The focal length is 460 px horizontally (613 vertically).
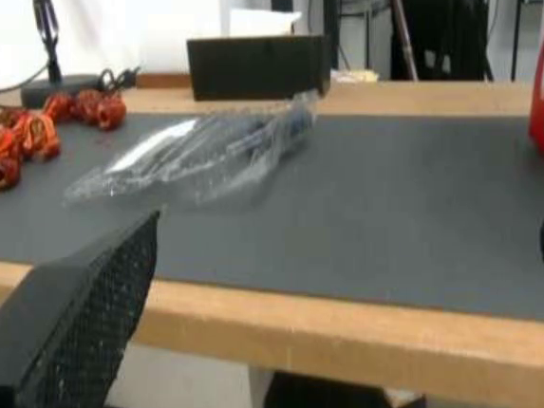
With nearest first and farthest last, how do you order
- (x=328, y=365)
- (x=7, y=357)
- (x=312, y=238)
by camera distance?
(x=7, y=357) < (x=328, y=365) < (x=312, y=238)

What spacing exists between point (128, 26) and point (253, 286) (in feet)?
2.737

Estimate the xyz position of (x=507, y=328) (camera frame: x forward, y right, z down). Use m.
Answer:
(0.229, 0.122, 0.049)

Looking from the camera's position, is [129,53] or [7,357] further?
[129,53]

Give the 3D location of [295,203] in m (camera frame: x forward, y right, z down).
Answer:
(0.393, 0.021, 0.000)

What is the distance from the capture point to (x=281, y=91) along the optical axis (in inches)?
30.14

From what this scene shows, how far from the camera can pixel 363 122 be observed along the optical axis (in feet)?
1.988

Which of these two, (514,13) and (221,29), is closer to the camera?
(221,29)

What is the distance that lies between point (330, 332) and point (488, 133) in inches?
14.70

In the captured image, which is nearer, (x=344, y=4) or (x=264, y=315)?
(x=264, y=315)

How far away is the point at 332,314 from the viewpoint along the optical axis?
10.08 inches

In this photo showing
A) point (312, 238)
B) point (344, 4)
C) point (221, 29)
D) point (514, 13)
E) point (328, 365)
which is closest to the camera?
point (328, 365)

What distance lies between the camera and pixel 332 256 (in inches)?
12.22

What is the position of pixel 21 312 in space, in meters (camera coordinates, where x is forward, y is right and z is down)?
(0.084, -0.044, 0.014)

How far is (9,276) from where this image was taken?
332 mm

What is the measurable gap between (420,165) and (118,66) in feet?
2.562

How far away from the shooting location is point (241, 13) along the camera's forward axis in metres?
0.811

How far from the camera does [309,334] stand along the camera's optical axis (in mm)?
245

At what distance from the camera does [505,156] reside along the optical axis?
45.2 centimetres

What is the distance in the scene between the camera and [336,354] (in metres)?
0.242

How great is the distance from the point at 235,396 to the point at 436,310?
1.032 m

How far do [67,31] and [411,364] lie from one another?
103.0cm

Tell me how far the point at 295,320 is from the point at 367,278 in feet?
0.181
